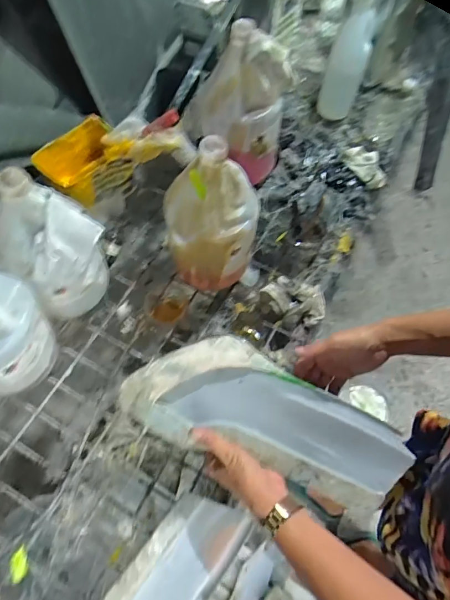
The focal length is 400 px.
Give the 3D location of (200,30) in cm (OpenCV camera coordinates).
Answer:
(-5.9, -64.6, 96.9)

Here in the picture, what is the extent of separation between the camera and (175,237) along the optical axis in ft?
2.133

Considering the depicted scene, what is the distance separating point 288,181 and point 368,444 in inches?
23.08

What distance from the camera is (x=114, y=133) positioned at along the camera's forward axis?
2.391ft

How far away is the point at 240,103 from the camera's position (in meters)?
0.754

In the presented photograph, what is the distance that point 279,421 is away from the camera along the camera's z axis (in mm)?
515

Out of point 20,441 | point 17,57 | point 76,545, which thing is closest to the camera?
point 76,545

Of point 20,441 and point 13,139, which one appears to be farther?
point 13,139

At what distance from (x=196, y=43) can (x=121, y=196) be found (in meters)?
0.492

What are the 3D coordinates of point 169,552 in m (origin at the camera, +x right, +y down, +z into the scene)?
(-0.076, 0.344, 0.542)

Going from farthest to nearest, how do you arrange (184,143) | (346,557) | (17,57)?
1. (17,57)
2. (184,143)
3. (346,557)

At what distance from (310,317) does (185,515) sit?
39.1 centimetres

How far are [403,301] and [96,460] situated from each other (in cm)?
141.6

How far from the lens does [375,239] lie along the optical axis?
176.2 cm

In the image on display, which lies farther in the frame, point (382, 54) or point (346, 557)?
point (382, 54)

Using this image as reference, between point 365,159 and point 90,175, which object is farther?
point 365,159

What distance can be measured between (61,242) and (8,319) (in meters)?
0.123

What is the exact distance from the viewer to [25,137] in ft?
4.405

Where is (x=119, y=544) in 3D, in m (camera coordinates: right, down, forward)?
(-0.155, 0.361, 0.586)

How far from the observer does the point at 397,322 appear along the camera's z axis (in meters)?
0.545

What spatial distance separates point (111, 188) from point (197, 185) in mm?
314

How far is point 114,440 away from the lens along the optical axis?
663mm

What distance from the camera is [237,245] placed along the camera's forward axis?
0.654 meters
